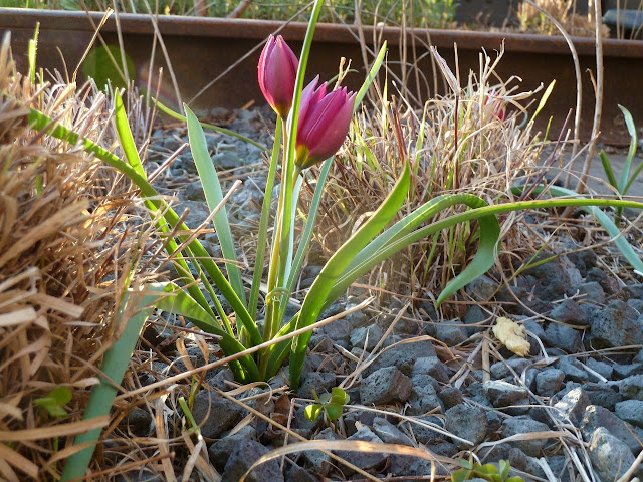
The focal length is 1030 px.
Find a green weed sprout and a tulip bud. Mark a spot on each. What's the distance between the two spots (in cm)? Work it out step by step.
Green weed sprout: at (328, 406), depth ≈ 66.6 cm
Tulip bud: at (322, 123), depth ≈ 64.8 cm
Offset across the image ≈ 18.1 cm
Depth offset = 66.6 - 64.8 = 1.8 cm
Distance = √(offset across the image² + depth offset²) = √(18.1² + 1.8²) = 18.2 cm
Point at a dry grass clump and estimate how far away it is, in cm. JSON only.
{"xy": [438, 168], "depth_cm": 88.4}
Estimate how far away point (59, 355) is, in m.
0.559
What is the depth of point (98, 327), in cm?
59.6
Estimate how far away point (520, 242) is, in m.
0.946
